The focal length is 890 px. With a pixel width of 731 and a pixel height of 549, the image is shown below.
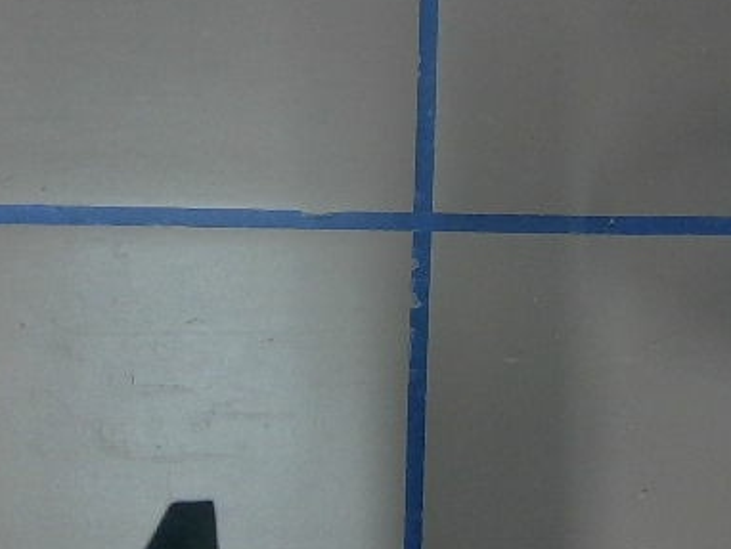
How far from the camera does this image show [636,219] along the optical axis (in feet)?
1.546

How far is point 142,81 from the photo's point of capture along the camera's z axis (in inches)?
18.09

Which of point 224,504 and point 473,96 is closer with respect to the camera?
point 473,96

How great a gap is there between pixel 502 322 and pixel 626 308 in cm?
6.8

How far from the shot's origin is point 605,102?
462 mm

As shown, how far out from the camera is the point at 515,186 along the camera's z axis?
468mm

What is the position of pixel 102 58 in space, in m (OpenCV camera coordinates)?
(-0.136, -0.112, 0.458)

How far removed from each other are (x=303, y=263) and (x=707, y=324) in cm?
22.1

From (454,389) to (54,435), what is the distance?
21.7cm

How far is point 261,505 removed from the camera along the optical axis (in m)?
0.491

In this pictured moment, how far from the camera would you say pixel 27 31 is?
0.456 metres

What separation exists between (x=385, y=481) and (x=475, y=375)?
0.249 ft

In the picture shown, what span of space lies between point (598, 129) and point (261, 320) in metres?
0.206

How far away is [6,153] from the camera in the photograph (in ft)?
1.523

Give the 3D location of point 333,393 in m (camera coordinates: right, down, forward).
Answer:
(-0.017, 0.064, 0.483)

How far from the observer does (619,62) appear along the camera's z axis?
45.9cm

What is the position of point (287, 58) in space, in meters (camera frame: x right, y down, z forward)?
(-0.040, -0.113, 0.458)

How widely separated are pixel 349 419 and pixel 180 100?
0.630 feet

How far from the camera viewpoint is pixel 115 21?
1.493 feet

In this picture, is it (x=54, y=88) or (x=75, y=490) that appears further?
(x=75, y=490)

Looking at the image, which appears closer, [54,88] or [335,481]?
[54,88]
